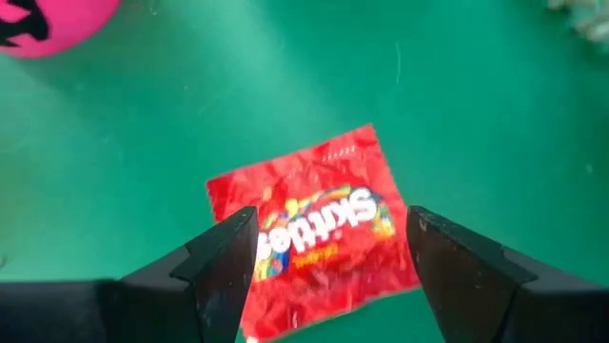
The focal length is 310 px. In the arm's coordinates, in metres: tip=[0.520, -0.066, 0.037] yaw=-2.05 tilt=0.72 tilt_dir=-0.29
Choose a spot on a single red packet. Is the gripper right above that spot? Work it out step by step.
Single red packet: at (309, 229)
Going straight down, the gripper lands at: (338, 233)
Error right in the picture ~ -0.012 m
Error up in the picture ~ 0.002 m
Picture right, in the arm's axes = (cos(yaw), sin(yaw)) = (cos(-2.05), sin(-2.05)) = (-0.461, -0.887)
Picture up, in the arm's axes = (-sin(yaw), cos(yaw)) = (0.887, -0.461)
Move = error right * picture right + error up * picture up = -0.012 * (-0.461, -0.887) + 0.002 * (0.887, -0.461) = (0.007, 0.010) m
Goal = tip + move = (0.520, -0.066) + (0.007, 0.010) = (0.527, -0.056) m
Distance to move = sqrt(0.007**2 + 0.010**2) = 0.012 m
Lined up (within 0.02 m)? 0.012 < 0.02, so yes
